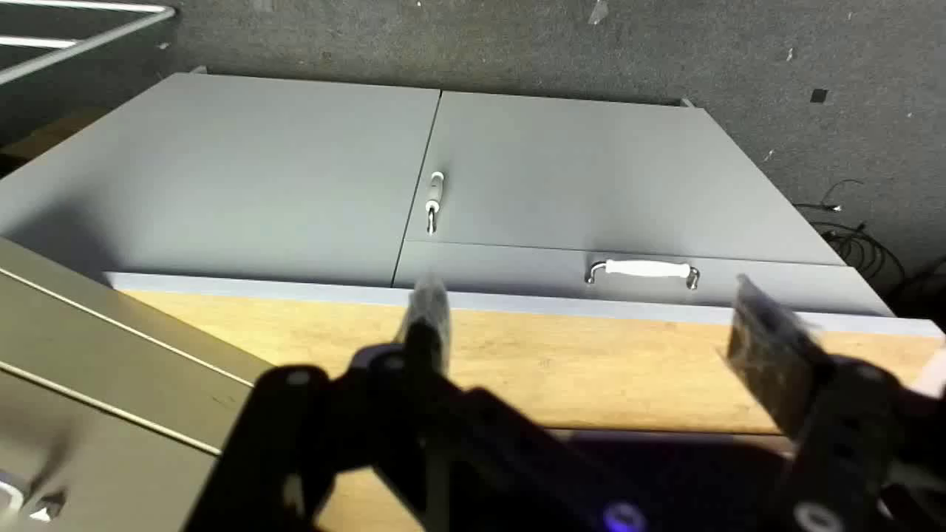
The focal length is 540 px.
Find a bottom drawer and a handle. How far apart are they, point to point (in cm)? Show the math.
Bottom drawer: pixel (477, 268), depth ≈ 63.7 cm
Handle: pixel (645, 268), depth ≈ 63.7 cm
Gap in the image plane ≈ 19.7 cm
Depth gap = 63.7 - 63.7 = 0.0 cm
Distance = √(gap in the image plane² + depth gap²) = √(19.7² + 0.0²) = 19.7 cm
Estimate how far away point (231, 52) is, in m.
1.06
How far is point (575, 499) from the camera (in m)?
0.07
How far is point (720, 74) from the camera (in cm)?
108.0
